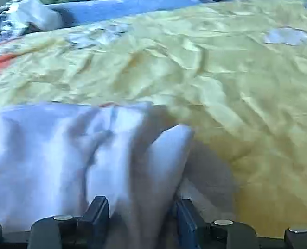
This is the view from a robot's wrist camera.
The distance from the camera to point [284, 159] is 21.3 centimeters.
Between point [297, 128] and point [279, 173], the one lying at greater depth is point [297, 128].
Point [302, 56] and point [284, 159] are 17.4 centimeters apart.
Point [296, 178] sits 19.6 centimeters from the camera.
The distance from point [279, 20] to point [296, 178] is 31.3 centimeters.
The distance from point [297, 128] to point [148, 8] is 44.3 centimeters.
